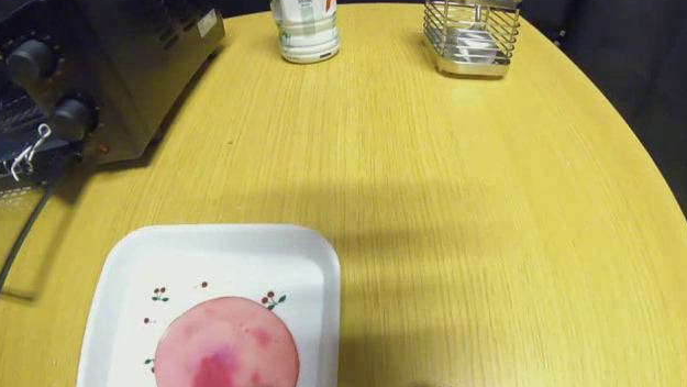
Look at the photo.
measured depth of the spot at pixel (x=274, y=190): 239 mm
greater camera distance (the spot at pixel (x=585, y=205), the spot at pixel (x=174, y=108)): the spot at pixel (x=174, y=108)
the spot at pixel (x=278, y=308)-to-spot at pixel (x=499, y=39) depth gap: 128 mm
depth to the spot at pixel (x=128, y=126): 238 mm
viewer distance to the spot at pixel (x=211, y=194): 243 mm
